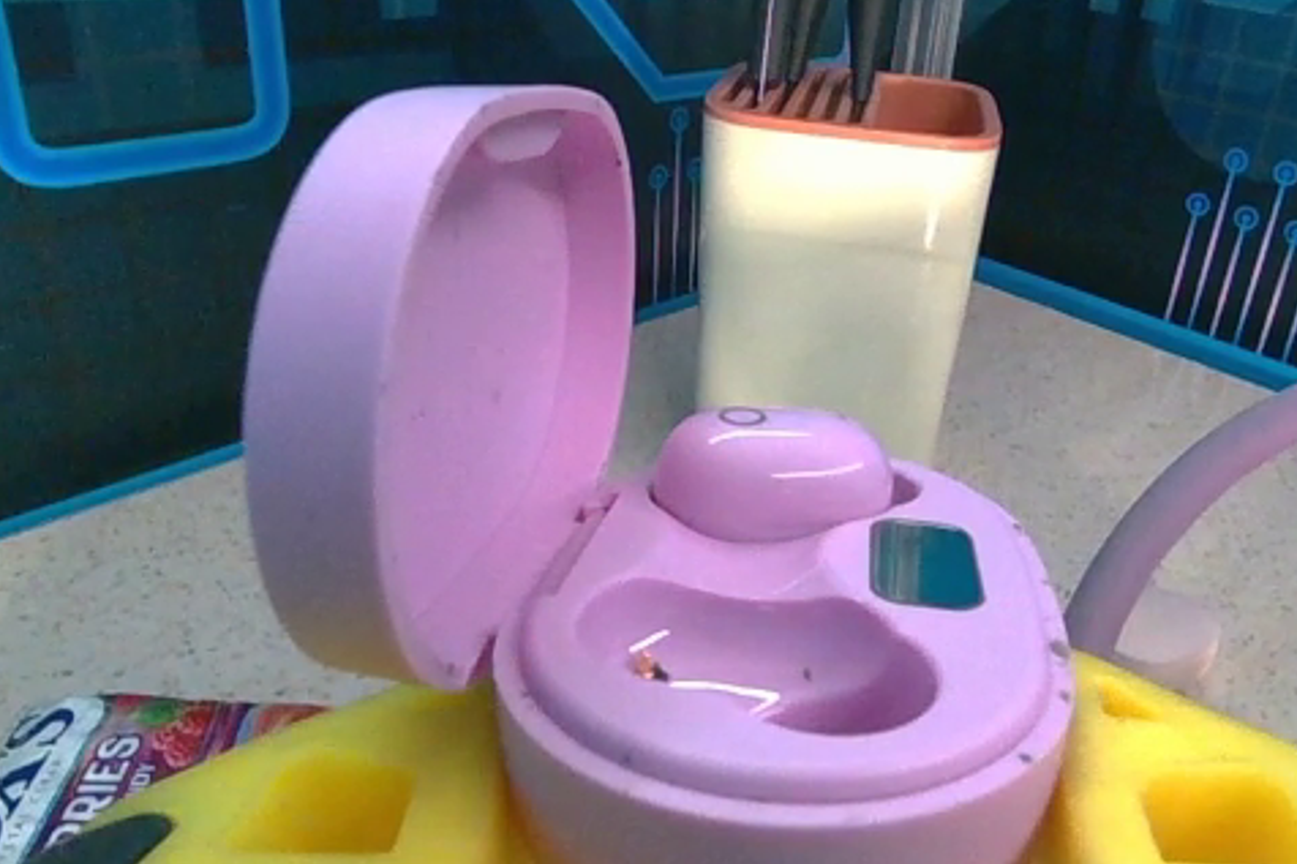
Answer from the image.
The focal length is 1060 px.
The estimated width of the pink earbud is 1.1 centimetres.
Along its longest axis, the pink earbud measures 2.0 centimetres.
Between the pink earbud at [745, 472] and the pink charging case at [775, 655], the distance is 1.6 centimetres.
